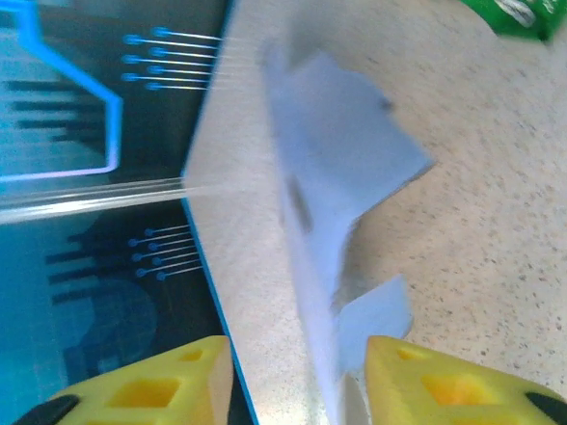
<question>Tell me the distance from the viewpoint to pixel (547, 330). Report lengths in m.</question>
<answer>Its depth is about 0.234 meters.</answer>
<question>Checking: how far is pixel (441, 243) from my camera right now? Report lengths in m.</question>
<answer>The depth is 0.295 meters.</answer>
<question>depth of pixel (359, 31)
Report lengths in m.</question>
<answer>0.337 meters, roughly.</answer>
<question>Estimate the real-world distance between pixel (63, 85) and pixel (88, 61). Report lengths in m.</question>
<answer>About 0.061 meters, straight-line.</answer>
